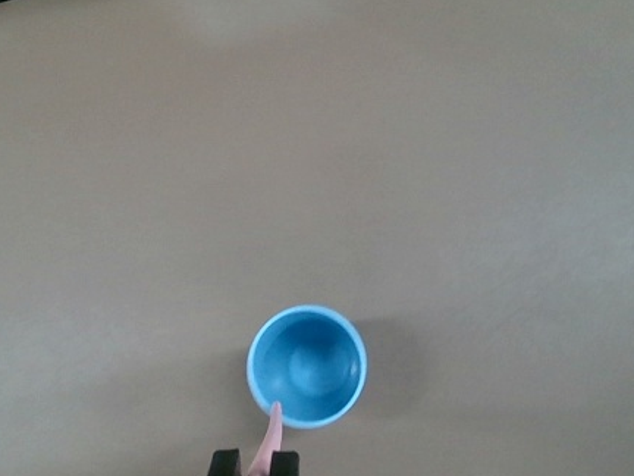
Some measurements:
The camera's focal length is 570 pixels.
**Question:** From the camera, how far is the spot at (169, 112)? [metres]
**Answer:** 0.536 metres

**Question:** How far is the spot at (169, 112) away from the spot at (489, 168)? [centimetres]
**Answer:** 29.4 centimetres

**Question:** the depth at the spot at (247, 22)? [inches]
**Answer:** 21.5 inches

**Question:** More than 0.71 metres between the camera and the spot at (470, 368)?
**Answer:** no

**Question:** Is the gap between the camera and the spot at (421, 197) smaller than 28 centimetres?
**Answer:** no

